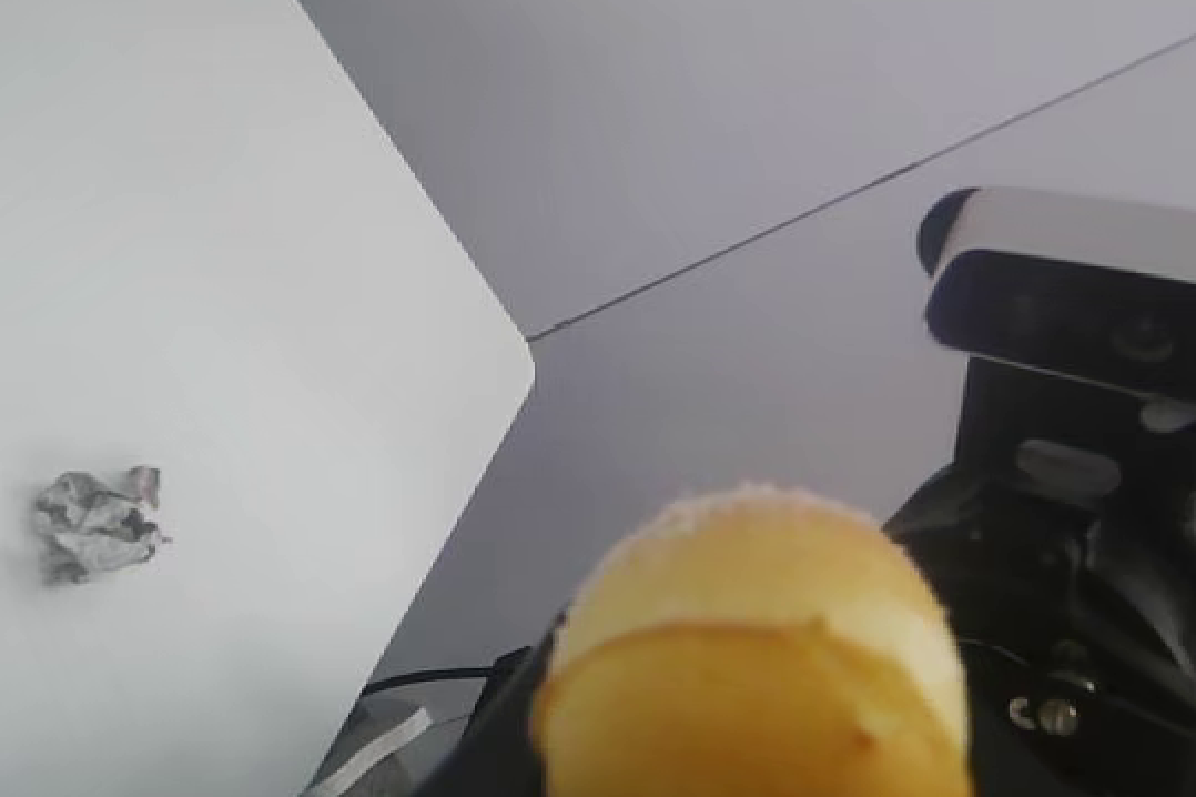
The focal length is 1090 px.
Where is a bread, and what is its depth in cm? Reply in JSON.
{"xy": [751, 704], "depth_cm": 7.2}
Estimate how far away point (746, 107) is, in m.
0.926
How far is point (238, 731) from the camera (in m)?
0.449
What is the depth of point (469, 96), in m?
0.959
